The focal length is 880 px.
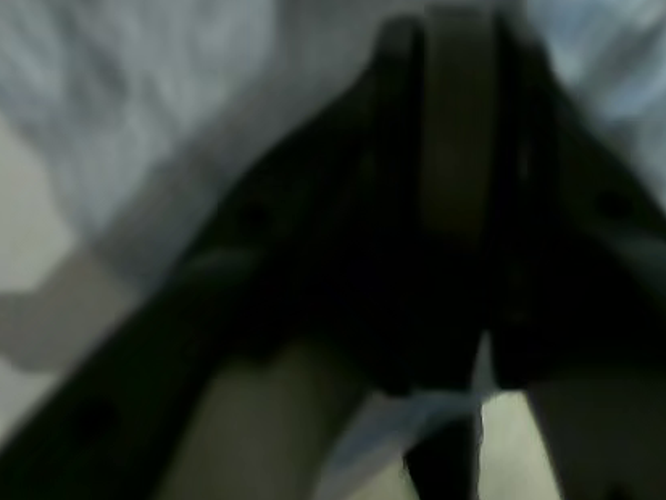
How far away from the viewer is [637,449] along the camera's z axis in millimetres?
76

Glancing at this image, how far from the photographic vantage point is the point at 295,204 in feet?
0.305

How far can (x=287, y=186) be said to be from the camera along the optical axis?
0.096 metres

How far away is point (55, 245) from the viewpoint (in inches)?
6.10

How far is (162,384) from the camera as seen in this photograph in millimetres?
71

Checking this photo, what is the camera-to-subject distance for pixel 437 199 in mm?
100

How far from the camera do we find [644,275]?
0.248ft

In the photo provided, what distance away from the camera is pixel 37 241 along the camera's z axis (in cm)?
15.5

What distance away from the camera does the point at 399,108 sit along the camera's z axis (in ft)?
0.337
